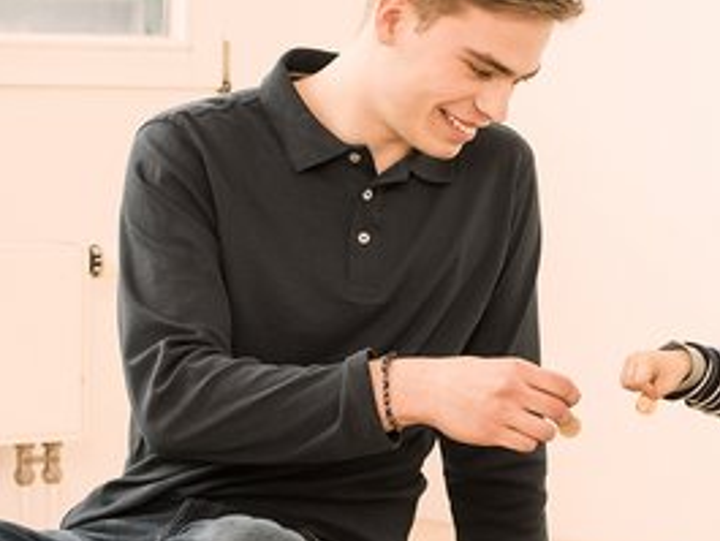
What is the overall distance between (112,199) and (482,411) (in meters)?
1.68

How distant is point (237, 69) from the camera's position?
3.81 meters

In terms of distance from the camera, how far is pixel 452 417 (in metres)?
2.12

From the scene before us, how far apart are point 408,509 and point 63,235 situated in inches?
54.1

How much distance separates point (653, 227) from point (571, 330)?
0.20 metres

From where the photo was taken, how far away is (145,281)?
230 centimetres

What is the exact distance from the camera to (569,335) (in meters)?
3.72

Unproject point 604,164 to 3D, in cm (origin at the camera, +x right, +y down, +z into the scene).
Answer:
(34, -15, 368)

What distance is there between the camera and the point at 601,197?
3683 millimetres

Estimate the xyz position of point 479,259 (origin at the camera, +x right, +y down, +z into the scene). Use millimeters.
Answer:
(108, -10, 2381)

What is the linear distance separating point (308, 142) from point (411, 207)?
11cm

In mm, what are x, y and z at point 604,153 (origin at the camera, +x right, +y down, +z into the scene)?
(340, -162, 3676)

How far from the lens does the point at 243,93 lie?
2.43 m

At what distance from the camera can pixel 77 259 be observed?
3.57 metres

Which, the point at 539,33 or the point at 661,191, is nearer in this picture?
the point at 539,33

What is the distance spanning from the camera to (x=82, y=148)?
369cm

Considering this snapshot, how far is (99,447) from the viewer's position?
372 centimetres

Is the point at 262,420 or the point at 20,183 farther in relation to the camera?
the point at 20,183

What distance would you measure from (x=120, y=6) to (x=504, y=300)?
1496 millimetres

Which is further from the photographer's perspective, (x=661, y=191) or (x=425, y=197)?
(x=661, y=191)

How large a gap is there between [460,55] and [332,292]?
0.24 metres
